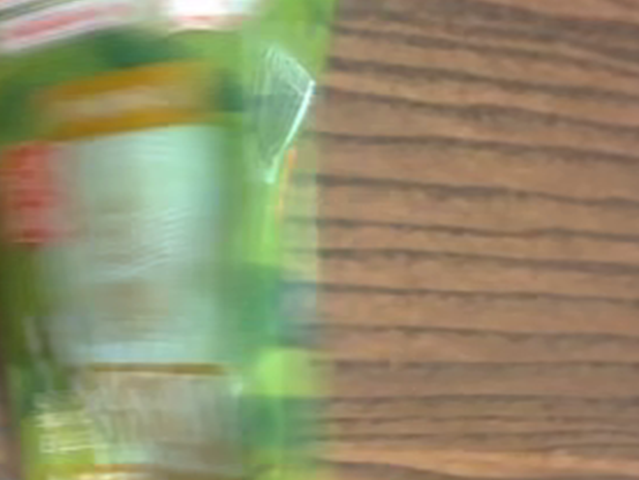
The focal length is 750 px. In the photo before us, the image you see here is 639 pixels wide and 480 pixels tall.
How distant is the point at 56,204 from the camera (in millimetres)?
105

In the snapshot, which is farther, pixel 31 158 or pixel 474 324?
pixel 474 324

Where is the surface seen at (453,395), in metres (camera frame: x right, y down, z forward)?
(0.032, 0.039, 0.187)

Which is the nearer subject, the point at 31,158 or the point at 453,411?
the point at 31,158

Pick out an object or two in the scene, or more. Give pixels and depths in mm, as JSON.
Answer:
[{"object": "green tube", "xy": [158, 268], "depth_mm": 105}]

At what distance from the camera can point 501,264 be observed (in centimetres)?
19.4

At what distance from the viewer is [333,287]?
0.171 metres

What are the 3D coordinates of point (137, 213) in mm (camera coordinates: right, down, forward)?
(-26, -4, 104)

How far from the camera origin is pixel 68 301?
0.349 feet

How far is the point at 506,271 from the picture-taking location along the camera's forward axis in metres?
0.195

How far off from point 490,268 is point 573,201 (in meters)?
0.032

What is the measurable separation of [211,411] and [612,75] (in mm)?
157

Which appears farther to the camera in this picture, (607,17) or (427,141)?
(607,17)

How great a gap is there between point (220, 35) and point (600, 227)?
0.142 metres

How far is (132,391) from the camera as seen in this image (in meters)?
0.107

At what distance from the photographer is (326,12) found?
0.170m

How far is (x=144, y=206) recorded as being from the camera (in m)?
0.104
